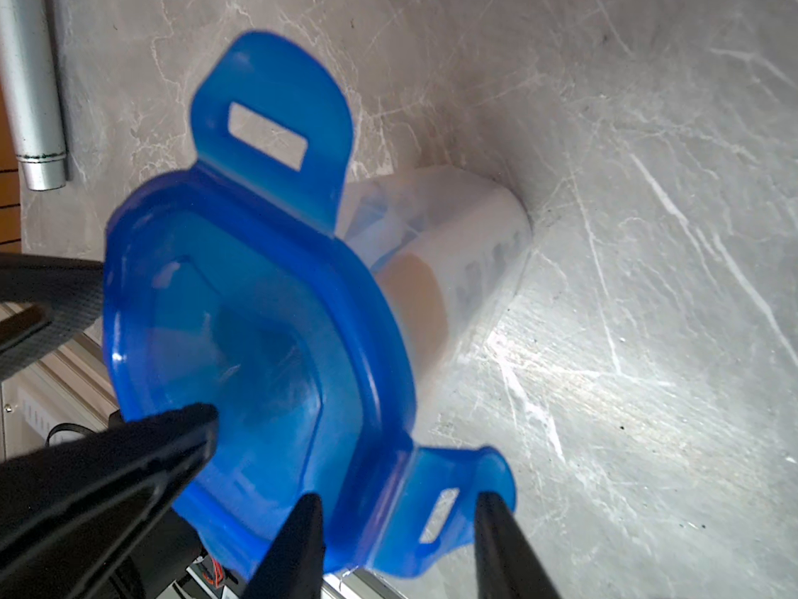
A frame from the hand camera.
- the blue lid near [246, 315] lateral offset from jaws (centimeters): 3 left
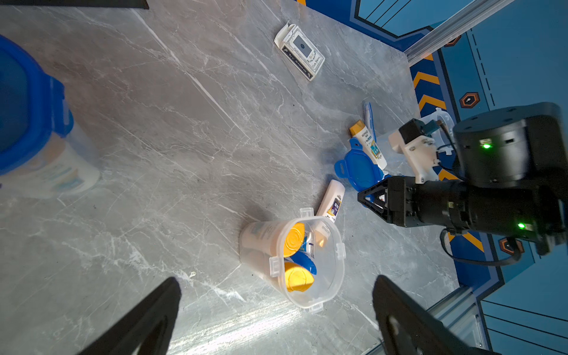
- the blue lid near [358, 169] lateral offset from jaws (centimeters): 16 right
